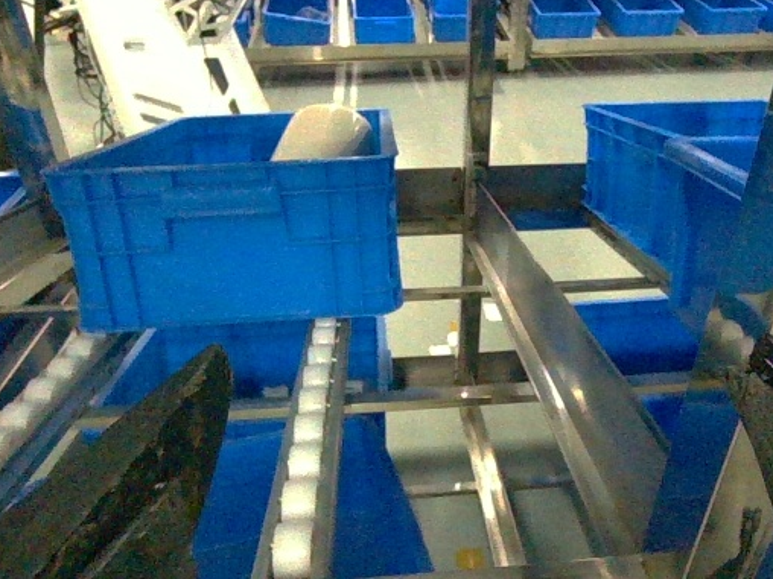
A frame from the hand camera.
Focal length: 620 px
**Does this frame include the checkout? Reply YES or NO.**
NO

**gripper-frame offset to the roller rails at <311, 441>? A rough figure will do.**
left 10 cm, then down 30 cm, then forward 24 cm

